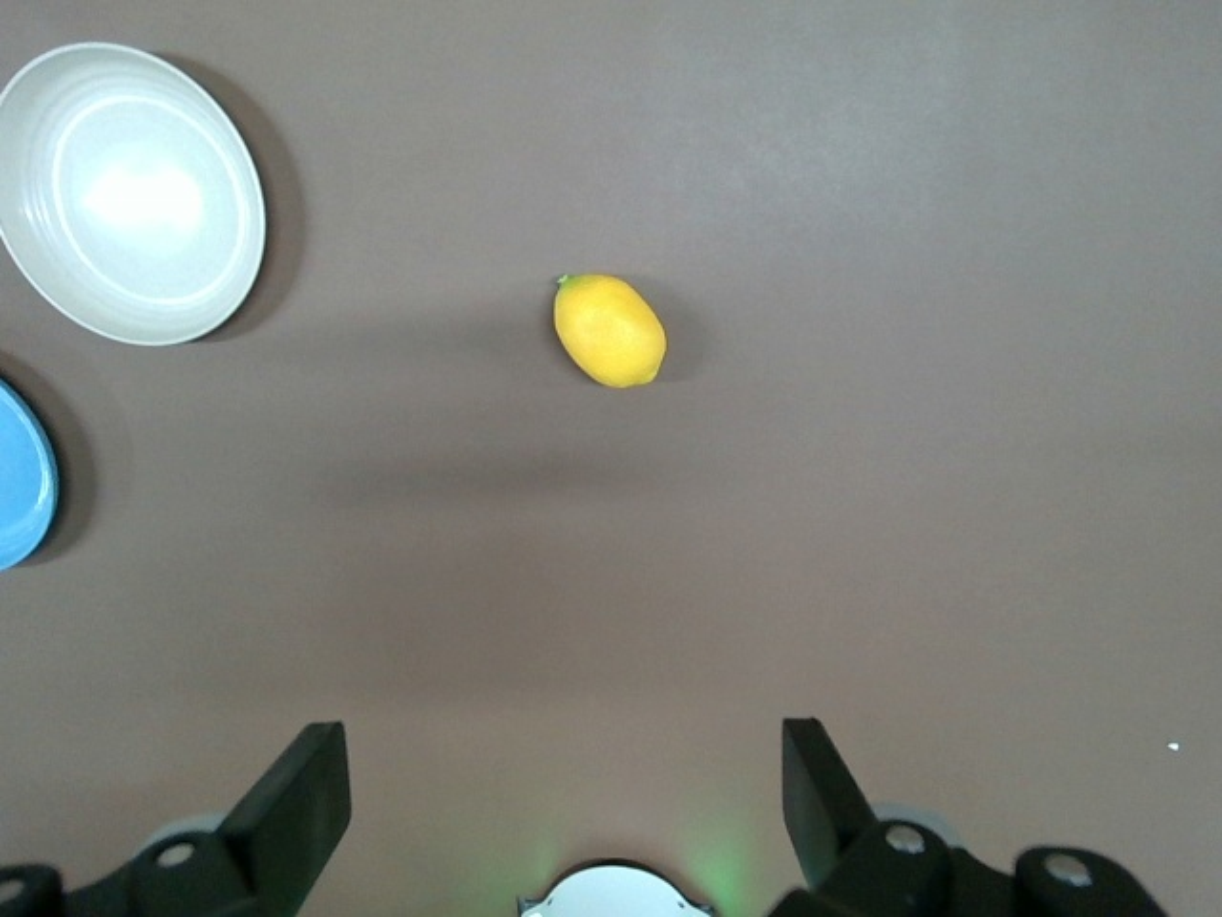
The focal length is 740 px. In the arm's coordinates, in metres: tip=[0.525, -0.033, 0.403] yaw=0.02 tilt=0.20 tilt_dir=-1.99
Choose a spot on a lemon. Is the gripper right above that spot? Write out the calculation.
Lemon: at (613, 335)
Going straight down, the gripper lands at: (643, 380)
Error right in the image ≈ -0.016 m
Error up in the image ≈ 0.041 m
Image right, in the arm's axes = (cos(yaw), sin(yaw)) = (cos(0.02), sin(0.02)) = (1.000, 0.020)
Image up, in the arm's axes = (-sin(yaw), cos(yaw)) = (-0.020, 1.000)
Move = error right · image right + error up · image up = -0.016 · (1.000, 0.020) + 0.041 · (-0.020, 1.000) = (-0.017, 0.041) m
Target = tip + move = (0.525, -0.033) + (-0.017, 0.041) = (0.508, 0.008) m
Distance to move = √((-0.017)² + 0.041²) = 0.044 m
Lined up (within 0.02 m)? 0.044 ≥ 0.02, so no
